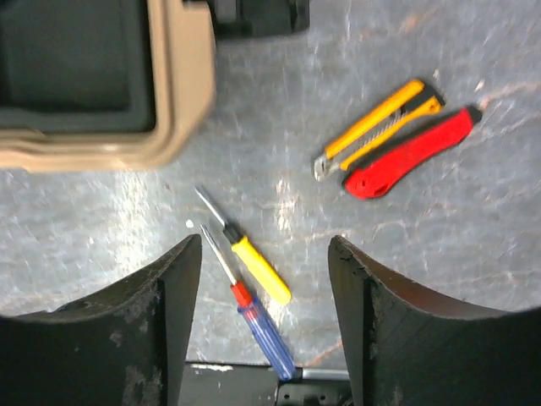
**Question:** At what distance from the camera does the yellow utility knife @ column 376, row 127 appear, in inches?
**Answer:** The yellow utility knife @ column 376, row 127 sits about 12.6 in away.

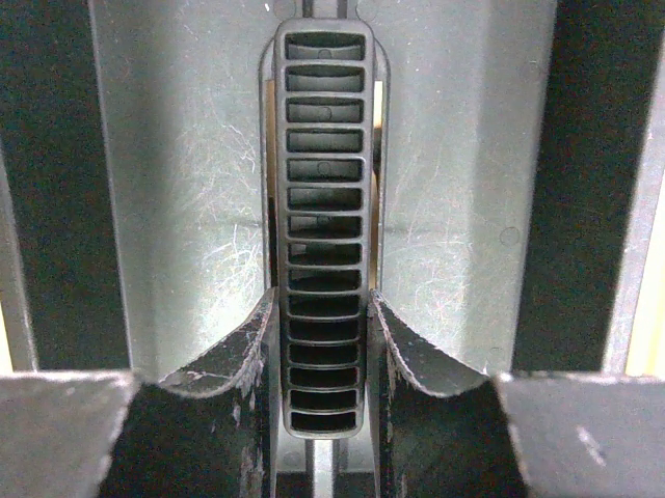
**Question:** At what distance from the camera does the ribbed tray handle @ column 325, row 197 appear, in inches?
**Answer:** The ribbed tray handle @ column 325, row 197 sits about 4.6 in away.

